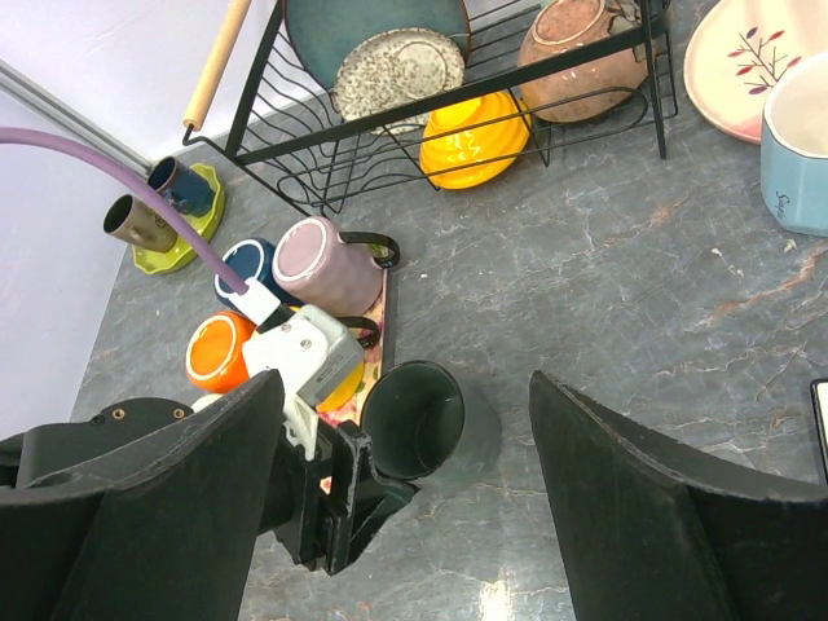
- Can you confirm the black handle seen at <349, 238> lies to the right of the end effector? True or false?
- False
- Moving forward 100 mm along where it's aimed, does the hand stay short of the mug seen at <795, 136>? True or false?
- True
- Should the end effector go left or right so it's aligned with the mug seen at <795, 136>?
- I'm going with right.
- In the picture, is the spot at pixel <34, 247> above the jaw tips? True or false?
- True.
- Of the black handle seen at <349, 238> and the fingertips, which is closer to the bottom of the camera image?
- The fingertips are nearer the bottom of the camera image than the black handle seen at <349, 238>.
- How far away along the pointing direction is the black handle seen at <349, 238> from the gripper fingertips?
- It's 292 mm.
